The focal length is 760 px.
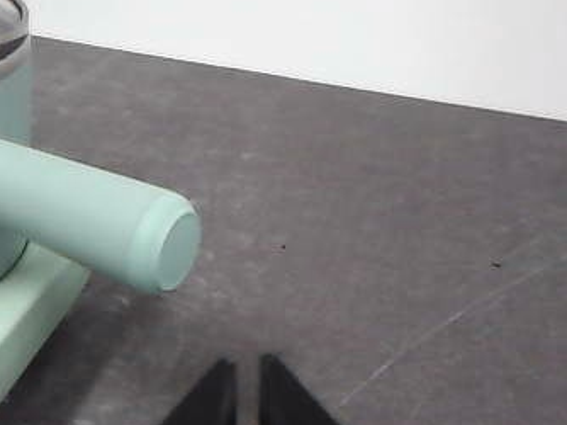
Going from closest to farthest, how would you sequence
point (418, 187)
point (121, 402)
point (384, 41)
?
1. point (121, 402)
2. point (418, 187)
3. point (384, 41)

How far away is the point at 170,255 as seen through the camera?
22.4 cm

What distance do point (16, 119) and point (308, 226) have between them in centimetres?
24.0

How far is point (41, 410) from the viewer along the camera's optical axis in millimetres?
309

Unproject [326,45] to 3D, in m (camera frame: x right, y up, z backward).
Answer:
(0.041, 0.159, -0.728)

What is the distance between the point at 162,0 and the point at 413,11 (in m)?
0.238

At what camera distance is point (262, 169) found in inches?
21.53

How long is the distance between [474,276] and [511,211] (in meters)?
0.104

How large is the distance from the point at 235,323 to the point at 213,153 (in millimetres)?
208

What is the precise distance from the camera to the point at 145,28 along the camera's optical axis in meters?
0.746

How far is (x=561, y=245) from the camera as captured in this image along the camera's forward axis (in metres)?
0.499

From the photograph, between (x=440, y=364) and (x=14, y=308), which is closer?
(x=14, y=308)

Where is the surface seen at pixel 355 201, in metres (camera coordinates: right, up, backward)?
(0.049, 0.008, -0.520)

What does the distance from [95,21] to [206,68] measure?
4.84 inches

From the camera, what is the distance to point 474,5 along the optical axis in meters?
0.694

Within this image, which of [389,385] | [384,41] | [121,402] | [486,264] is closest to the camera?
[121,402]

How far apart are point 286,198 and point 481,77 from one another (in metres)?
0.303

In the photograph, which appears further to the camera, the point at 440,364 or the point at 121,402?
the point at 440,364

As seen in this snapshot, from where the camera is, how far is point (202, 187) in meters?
0.510

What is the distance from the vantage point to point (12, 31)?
26.7cm

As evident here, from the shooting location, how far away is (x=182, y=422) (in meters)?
0.098

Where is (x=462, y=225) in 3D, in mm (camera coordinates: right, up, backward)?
(117, -8, -508)
